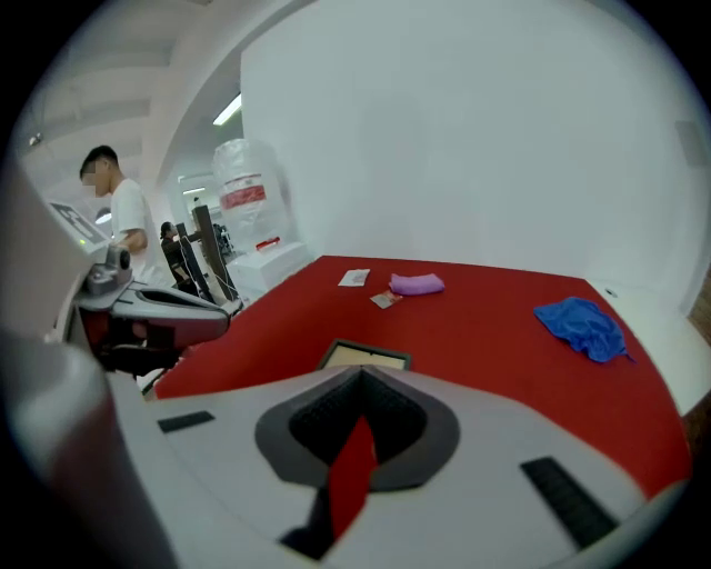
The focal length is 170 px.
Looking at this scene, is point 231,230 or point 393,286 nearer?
point 393,286

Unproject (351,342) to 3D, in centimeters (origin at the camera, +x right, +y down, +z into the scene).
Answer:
(-1.4, 11.4, 31.2)

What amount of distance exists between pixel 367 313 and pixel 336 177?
0.553 metres

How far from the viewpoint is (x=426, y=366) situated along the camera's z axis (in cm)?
26.6

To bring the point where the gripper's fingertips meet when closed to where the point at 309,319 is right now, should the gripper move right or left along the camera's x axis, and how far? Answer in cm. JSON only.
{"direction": "left", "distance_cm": 12.0}

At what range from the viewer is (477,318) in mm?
338

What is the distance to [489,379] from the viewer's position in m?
0.215

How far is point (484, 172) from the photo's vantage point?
40.1 centimetres

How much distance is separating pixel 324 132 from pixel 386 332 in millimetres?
753

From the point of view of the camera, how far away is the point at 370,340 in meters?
0.335

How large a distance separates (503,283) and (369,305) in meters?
0.426

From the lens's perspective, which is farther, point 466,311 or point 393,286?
point 393,286

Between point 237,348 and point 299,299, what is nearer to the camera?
point 237,348

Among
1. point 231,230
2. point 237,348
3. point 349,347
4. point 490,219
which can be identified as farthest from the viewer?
point 231,230

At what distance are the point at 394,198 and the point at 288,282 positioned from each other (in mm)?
506

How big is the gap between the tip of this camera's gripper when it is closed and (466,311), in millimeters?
369

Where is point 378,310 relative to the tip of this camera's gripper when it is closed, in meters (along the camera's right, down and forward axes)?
(0.055, 0.014, 0.306)

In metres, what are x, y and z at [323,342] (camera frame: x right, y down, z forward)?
(-0.075, 0.126, 0.344)

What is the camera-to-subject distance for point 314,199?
0.691 meters

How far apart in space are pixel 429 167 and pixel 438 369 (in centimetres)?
58.3

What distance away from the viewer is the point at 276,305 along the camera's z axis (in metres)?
0.490

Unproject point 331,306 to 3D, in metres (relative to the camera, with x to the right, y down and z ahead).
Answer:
(-0.075, 0.062, 0.455)

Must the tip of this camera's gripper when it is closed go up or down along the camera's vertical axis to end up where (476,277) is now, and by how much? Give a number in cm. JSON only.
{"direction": "up", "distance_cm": 7.4}

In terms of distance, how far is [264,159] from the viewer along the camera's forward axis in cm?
52.2

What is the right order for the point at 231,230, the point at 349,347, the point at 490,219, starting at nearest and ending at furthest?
the point at 349,347 → the point at 490,219 → the point at 231,230

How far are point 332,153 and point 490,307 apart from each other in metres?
0.748

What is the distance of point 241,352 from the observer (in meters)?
0.328
